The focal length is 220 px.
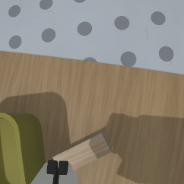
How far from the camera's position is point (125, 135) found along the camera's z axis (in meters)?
0.196

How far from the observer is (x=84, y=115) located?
202 mm

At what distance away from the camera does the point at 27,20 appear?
0.218 metres

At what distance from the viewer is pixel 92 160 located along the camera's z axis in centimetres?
17.5

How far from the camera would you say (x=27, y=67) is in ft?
0.695

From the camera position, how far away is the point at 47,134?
204 millimetres

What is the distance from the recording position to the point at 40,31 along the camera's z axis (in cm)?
21.5

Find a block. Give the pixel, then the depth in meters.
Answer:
(85,151), 0.176 meters
